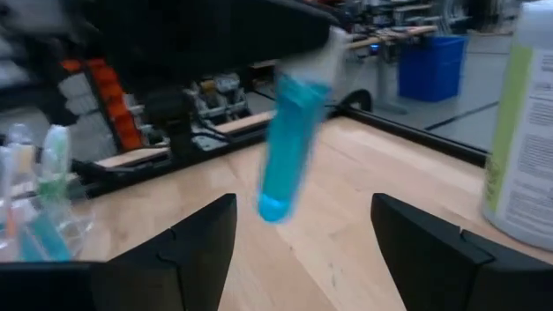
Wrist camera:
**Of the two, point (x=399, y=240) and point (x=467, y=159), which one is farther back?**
Point (x=467, y=159) is the more distant one.

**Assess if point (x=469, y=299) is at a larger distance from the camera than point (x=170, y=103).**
No

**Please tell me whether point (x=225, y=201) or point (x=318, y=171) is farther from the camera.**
Point (x=318, y=171) sits farther back.

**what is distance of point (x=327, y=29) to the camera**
Somewhere near 9.3 cm.

